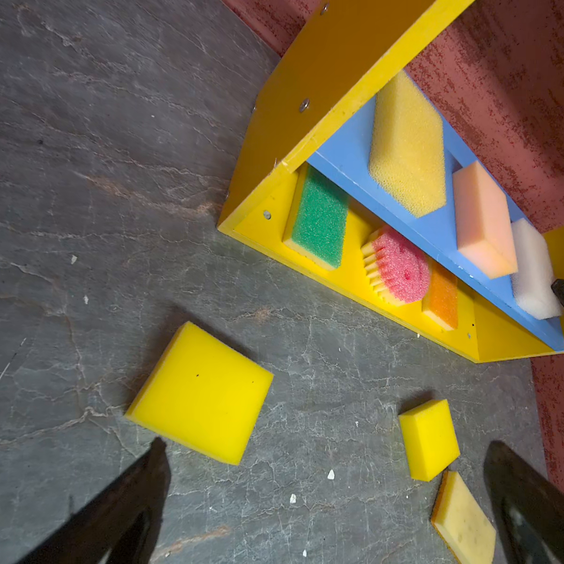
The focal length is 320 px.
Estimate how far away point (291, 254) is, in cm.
35.1
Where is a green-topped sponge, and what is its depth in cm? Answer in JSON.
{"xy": [316, 224], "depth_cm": 36.2}
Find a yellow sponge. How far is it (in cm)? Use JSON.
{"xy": [407, 169], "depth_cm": 24.6}
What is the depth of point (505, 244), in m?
0.335
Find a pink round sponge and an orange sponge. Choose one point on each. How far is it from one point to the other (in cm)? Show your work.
Pink round sponge: at (397, 267), depth ≈ 41.2 cm
Orange sponge: at (485, 241), depth ≈ 30.9 cm
Gap in the image plane ≈ 6.6 cm
Depth gap = 41.2 − 30.9 = 10.3 cm
Total distance = √(gap in the image plane² + depth gap²) = √(6.6² + 10.3²) = 12.2 cm
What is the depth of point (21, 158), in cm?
22.7
